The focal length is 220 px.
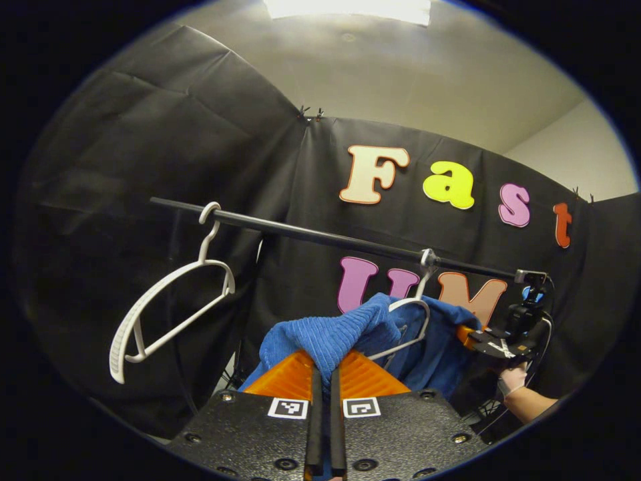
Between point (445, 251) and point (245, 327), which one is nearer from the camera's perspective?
point (445, 251)

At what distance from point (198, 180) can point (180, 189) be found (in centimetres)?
7.2

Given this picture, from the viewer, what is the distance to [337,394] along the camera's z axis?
0.238ft

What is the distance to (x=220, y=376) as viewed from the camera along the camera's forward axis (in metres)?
0.717

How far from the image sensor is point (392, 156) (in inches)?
32.75

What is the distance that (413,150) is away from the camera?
0.809 m

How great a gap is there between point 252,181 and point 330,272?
515 mm

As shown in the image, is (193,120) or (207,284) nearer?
(193,120)

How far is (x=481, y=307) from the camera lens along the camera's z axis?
24.26 inches

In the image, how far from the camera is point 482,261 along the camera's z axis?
64.6 centimetres

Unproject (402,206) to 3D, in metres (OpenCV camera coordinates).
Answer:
(0.326, -0.153, 0.791)

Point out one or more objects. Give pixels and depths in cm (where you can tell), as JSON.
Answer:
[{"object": "blue garment", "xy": [326, 335]}, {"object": "rail", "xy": [313, 234], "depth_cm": 27.5}]

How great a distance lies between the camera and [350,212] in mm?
861

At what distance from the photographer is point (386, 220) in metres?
0.805

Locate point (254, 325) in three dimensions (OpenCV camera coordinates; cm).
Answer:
(-32.1, 45.9, 91.0)

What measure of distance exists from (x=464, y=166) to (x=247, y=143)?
891mm

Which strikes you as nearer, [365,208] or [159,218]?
[159,218]

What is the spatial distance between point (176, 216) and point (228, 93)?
0.588 metres
